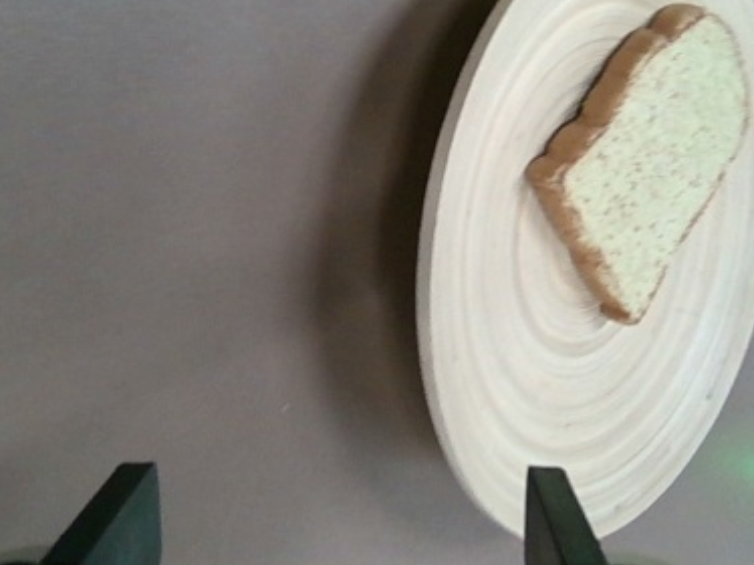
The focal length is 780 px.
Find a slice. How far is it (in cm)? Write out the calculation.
Location: (627, 174)
Endpoints: (574, 261), (715, 17)
Size in pixels = √((715 − 574)² + (261 − 17)²) = 282 px
True size ≈ 13.8 cm
Distance = focal length × true size / size in pixels = 780 × 13.8 / 282 = 38.2 cm
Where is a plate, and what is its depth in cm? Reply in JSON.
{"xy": [533, 380], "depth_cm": 36.6}
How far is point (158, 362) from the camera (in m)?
0.25
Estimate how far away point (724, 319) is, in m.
0.47
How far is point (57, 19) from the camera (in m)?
0.22
